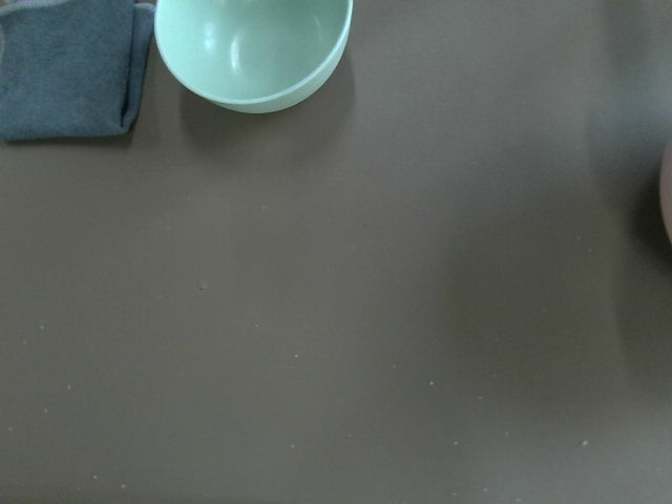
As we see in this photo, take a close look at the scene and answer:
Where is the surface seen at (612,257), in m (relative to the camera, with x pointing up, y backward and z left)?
(-0.005, -0.312, -0.177)

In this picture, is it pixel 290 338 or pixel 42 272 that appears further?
pixel 42 272

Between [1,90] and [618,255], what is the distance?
1.578ft

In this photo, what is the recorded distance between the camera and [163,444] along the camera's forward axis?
33.7cm

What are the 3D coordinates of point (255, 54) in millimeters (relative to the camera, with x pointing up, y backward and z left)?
(148, -365, 61)

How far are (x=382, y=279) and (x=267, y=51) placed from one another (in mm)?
191

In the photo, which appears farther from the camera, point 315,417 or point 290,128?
point 290,128

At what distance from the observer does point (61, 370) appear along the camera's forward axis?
1.172 feet

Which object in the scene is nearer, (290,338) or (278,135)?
(290,338)

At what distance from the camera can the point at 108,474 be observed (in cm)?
34.0

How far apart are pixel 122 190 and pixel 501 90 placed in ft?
0.950

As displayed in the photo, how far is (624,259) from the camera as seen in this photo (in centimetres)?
31.1

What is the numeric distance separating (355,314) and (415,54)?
194 mm

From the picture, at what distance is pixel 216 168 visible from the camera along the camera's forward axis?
364 mm

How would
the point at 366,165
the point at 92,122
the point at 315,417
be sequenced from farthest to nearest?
the point at 92,122 → the point at 366,165 → the point at 315,417

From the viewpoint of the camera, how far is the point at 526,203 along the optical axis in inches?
12.83

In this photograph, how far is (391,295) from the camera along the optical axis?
12.98 inches

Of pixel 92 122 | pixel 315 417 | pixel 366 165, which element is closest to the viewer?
pixel 315 417

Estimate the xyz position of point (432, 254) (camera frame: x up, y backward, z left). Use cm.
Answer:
(-0.3, -33.0, -6.4)

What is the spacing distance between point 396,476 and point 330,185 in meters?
0.200

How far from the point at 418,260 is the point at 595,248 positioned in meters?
0.114

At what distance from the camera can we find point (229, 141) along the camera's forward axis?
0.366m

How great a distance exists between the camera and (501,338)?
315 millimetres
